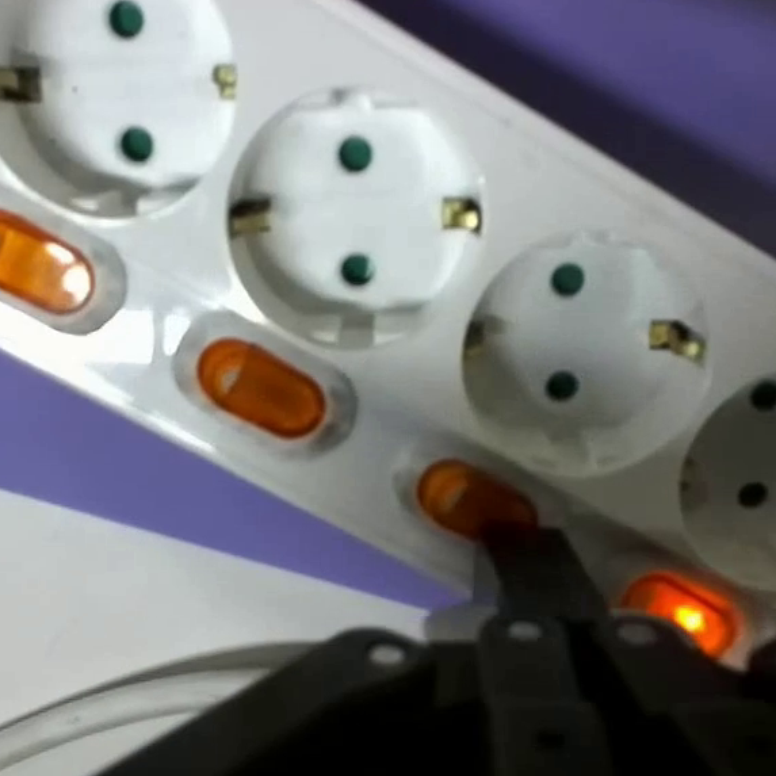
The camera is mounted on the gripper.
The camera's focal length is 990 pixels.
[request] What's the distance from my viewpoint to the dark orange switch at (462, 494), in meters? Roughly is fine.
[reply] Approximately 0.17 m
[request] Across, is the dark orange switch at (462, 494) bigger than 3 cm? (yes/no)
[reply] No
